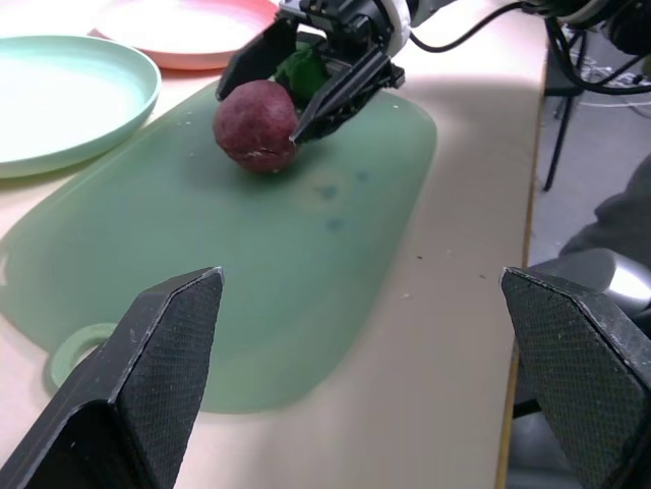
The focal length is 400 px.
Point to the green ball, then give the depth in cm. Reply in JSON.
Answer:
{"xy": [302, 69], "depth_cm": 29.4}

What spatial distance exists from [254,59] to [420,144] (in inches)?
5.49

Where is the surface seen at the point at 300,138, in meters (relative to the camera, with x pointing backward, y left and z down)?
(-0.241, 0.015, -0.065)

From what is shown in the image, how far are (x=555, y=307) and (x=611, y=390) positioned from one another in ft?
0.06

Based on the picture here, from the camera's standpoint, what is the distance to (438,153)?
0.31 m

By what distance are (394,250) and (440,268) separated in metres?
0.03

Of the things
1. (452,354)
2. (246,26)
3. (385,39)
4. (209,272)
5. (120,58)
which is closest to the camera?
(209,272)

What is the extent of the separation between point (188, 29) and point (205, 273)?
44.2cm

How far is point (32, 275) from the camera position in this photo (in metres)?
0.21

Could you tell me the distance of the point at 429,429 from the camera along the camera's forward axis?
17.0 centimetres

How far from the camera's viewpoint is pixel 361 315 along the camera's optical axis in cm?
20.6

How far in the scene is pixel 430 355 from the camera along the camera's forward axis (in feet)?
0.64

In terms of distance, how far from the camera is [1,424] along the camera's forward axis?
0.520 feet

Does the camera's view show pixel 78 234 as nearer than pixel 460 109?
Yes

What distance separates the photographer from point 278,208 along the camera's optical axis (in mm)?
253

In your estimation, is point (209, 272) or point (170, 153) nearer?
point (209, 272)

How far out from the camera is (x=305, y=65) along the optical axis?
0.29m

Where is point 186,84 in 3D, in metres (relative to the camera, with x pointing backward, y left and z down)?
(-0.359, 0.125, -0.146)
